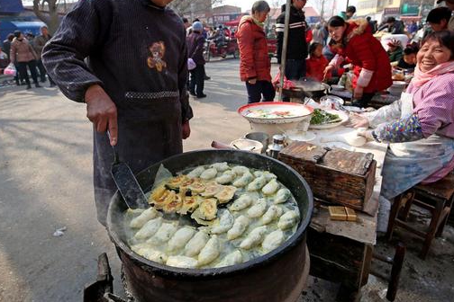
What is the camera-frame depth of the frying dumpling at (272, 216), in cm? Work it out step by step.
Opposite edges: (279, 206), (261, 224)
Actual size across the line of sight ~ 14.2 cm
Size in the image = sqrt((279 - 261)**2 + (224 - 206)**2) = 25 px
Focal length ~ 280 px
Depth = focal length * actual size / size in the image = 280 * 14.2 / 25 = 159.0 cm
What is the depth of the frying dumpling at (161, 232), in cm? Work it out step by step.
Opposite edges: (173, 223), (154, 244)
Actual size across the line of sight ~ 14.3 cm
Size in the image = sqrt((173 - 154)**2 + (244 - 223)**2) = 28 px
Depth = focal length * actual size / size in the image = 280 * 14.3 / 28 = 143.0 cm
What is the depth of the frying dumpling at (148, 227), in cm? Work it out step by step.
Opposite edges: (138, 239), (161, 217)
Actual size across the line of sight ~ 16.2 cm
Size in the image = sqrt((161 - 138)**2 + (239 - 217)**2) = 32 px
Depth = focal length * actual size / size in the image = 280 * 16.2 / 32 = 141.8 cm
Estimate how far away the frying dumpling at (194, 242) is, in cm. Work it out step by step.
Opposite edges: (205, 232), (186, 256)
Actual size across the line of sight ~ 14.6 cm
Size in the image = sqrt((205 - 186)**2 + (256 - 232)**2) = 31 px
Depth = focal length * actual size / size in the image = 280 * 14.6 / 31 = 131.9 cm
